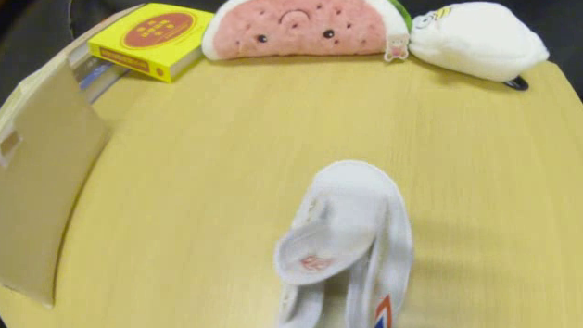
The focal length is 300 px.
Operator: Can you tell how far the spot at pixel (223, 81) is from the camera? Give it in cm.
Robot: 41.2 centimetres
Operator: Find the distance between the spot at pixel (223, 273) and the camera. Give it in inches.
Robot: 8.6 inches
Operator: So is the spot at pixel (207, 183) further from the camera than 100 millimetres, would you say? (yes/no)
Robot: yes
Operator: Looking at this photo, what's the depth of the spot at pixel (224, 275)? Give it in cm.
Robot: 21.7 centimetres
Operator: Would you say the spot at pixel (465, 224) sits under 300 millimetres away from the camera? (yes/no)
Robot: yes
